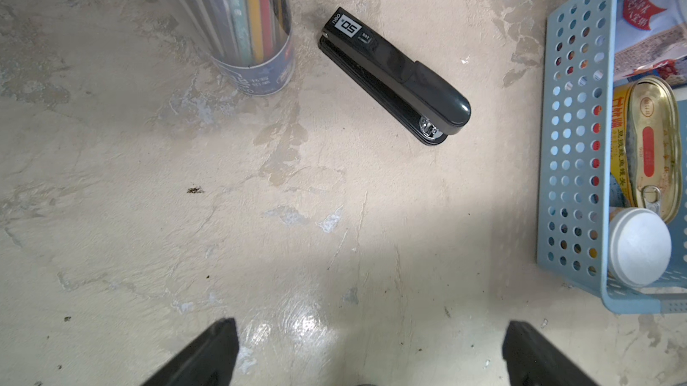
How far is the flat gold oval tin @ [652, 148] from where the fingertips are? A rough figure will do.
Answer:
372 millimetres
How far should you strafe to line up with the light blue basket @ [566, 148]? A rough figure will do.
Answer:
right by 195 millimetres
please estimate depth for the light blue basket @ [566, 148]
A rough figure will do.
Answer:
288 millimetres
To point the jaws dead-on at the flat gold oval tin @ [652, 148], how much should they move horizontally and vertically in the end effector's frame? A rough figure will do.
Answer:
right by 298 millimetres, down by 26 millimetres
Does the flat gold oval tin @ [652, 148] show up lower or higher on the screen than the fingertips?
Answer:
higher
